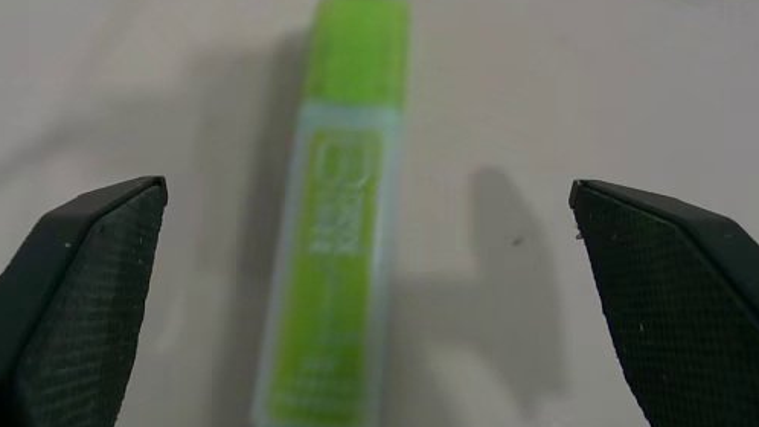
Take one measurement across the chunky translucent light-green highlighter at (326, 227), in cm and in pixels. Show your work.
Real size ≈ 2.2 cm
Endpoints: (280, 222), (391, 236)
Apparent size = √((391 - 280)² + (236 - 222)²) = 112 px
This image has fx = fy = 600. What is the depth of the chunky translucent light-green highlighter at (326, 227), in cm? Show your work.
Distance from the camera = focal length × real size / apparent size = 600 × 2.2 / 112 = 11.8 cm
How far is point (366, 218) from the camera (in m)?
0.114
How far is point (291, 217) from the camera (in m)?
0.117
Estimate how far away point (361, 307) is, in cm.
10.8
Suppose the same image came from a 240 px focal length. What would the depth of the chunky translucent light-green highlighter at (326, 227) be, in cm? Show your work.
Distance from the camera = focal length × real size / apparent size = 240 × 2.2 / 112 = 4.7 cm
